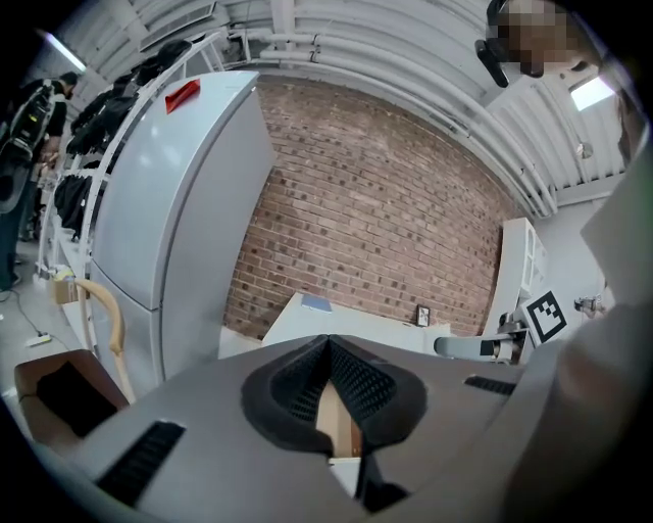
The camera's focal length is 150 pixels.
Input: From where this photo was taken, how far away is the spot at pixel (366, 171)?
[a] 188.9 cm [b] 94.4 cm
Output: b
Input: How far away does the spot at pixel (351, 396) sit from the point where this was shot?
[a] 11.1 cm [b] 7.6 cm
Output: b
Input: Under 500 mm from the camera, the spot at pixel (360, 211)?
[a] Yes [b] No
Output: b
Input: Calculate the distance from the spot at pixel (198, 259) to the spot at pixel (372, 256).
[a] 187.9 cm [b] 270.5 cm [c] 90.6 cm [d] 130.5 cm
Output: c
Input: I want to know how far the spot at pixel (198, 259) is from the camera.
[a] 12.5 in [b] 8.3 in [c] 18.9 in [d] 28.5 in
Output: c
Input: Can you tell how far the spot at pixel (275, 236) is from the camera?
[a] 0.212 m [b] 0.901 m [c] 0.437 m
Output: b
